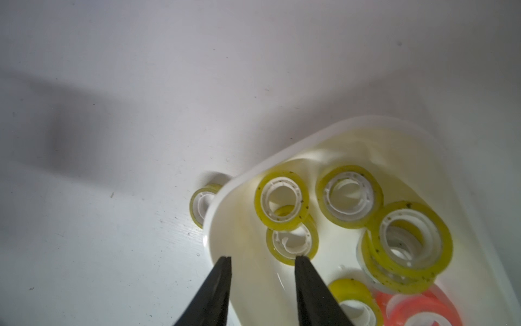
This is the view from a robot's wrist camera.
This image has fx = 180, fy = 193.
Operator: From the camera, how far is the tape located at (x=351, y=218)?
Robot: Roughly 14.1 cm.
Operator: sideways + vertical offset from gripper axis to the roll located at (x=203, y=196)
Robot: It's 6.0 cm left and 2.5 cm down in the gripper's frame.
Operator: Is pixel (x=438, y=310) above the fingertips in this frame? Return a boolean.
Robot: False.
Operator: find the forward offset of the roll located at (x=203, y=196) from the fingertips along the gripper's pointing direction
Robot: The roll located at (x=203, y=196) is 8.9 cm ahead.
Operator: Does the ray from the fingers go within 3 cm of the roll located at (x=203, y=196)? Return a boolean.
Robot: false
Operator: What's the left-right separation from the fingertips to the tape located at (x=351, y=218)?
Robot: 6.9 cm right, more or less.
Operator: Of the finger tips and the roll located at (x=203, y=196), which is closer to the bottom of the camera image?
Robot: The finger tips are closer to the bottom edge than the roll located at (x=203, y=196).
